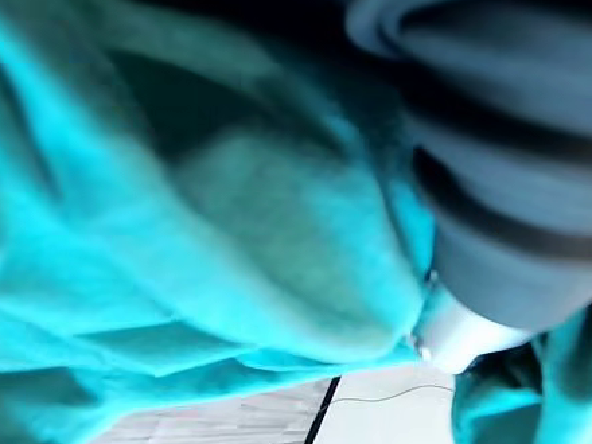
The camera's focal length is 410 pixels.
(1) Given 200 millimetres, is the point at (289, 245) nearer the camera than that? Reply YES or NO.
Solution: YES
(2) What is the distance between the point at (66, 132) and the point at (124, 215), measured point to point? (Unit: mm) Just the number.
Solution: 18
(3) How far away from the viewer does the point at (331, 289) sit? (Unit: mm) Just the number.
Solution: 94
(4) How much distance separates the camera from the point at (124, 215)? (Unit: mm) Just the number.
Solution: 83
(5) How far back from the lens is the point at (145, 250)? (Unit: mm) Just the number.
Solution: 86
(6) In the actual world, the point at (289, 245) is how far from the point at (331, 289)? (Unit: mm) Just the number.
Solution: 15
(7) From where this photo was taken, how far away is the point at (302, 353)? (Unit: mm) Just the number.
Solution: 97
